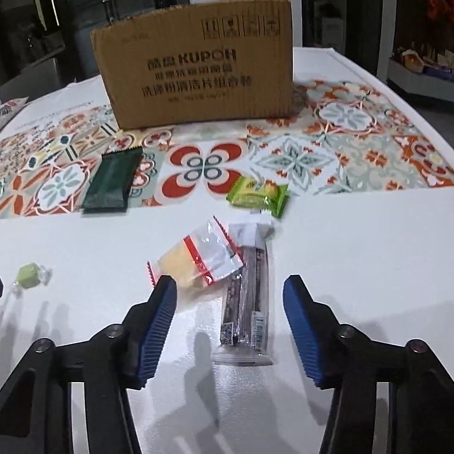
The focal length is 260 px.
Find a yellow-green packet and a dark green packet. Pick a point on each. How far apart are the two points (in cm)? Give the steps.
Yellow-green packet: pixel (248, 193), depth ≈ 21.0 cm
Dark green packet: pixel (111, 182), depth ≈ 24.3 cm
Difference in the image plane ≈ 13.4 cm
Depth difference = 24.3 - 21.0 = 3.3 cm
Straight-line distance = sqrt(difference in the image plane^2 + depth difference^2) = sqrt(13.4^2 + 3.3^2) = 13.8 cm
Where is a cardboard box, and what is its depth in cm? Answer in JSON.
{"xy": [215, 59], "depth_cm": 25.4}
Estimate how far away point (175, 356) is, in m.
0.138
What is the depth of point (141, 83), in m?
0.276
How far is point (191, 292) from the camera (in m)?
0.167
